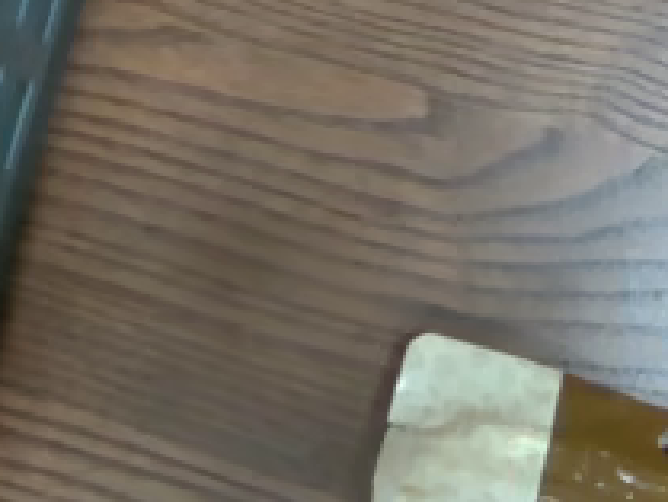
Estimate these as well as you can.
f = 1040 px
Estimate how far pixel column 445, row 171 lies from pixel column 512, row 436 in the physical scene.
Just about 3.1 inches.
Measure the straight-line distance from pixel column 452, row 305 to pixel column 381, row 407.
It comes to 1.4 inches.
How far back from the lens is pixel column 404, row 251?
The depth is 12.1 inches.
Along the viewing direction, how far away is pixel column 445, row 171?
About 12.0 inches from the camera.
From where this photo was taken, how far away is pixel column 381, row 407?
I'd estimate 12.2 inches.
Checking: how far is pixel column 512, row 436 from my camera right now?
I'd estimate 11.3 inches.
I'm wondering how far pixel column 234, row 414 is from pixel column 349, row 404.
About 1.4 inches apart.
